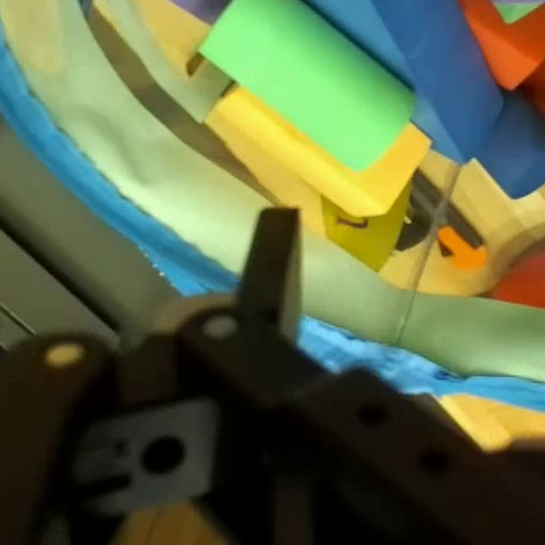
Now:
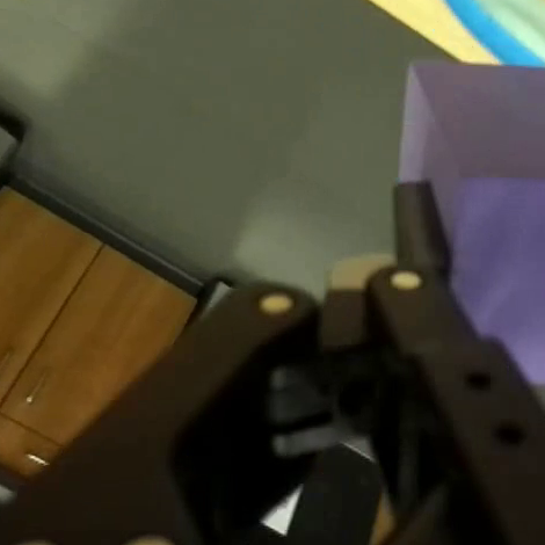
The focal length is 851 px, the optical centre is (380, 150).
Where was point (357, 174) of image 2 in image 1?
hidden
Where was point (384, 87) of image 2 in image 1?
hidden
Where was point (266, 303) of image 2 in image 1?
on the gripper
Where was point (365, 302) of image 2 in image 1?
on the gripper
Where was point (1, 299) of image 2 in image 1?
out of view
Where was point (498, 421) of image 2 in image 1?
on the gripper
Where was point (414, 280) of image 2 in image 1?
on the gripper
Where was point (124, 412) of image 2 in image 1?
on the gripper
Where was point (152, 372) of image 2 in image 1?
on the gripper
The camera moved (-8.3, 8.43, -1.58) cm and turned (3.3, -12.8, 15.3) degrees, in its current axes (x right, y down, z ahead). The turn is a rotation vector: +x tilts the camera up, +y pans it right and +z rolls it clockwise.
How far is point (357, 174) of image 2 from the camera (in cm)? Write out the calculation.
Same point in image 1: hidden, so can't triangulate
Depth ≈ 229.9 cm
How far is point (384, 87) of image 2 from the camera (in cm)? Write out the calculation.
Same point in image 1: hidden, so can't triangulate
Depth ≈ 206.6 cm
